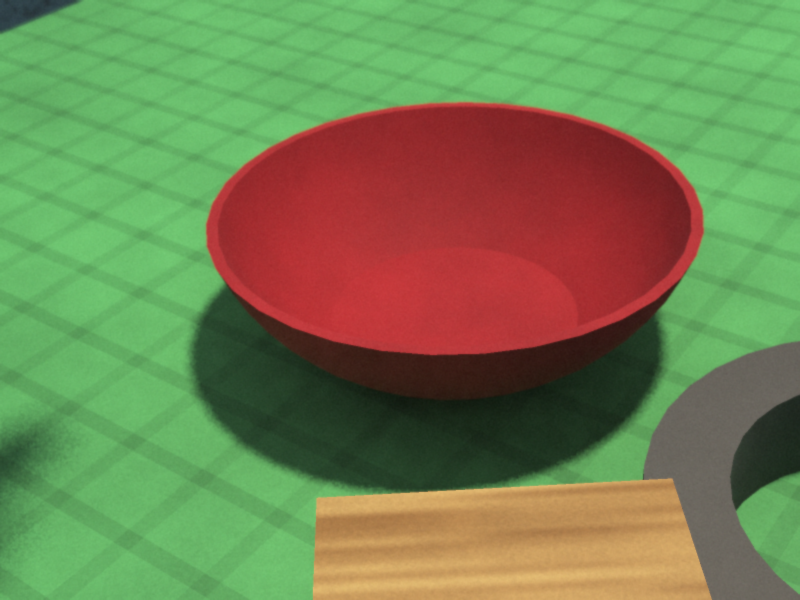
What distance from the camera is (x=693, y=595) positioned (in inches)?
6.79

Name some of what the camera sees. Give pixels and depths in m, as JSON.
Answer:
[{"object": "bowl", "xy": [455, 245], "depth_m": 0.345}]

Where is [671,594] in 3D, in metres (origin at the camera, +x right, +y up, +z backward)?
(0.040, -0.044, -0.173)

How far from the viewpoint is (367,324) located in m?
0.314

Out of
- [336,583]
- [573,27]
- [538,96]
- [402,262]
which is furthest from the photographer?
[573,27]

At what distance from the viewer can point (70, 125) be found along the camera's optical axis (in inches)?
17.15

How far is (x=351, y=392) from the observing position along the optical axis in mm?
297

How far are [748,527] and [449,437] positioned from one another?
0.235ft

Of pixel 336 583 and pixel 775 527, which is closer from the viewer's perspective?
pixel 336 583

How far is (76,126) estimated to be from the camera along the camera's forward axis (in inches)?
17.12

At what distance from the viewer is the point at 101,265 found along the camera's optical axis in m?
0.353

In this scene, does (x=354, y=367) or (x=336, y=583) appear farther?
(x=354, y=367)

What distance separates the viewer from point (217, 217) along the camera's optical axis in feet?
0.981

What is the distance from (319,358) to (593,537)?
9.8 cm

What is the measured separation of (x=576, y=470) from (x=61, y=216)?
0.198m

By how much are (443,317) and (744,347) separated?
0.080 metres

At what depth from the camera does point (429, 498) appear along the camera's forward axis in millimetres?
192

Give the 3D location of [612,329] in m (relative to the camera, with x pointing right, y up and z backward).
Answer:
(0.047, -0.007, -0.256)
